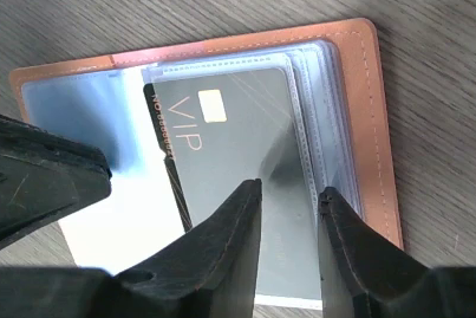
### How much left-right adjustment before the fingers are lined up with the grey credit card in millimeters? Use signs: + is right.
-21

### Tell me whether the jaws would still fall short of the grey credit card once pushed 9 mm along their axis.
yes

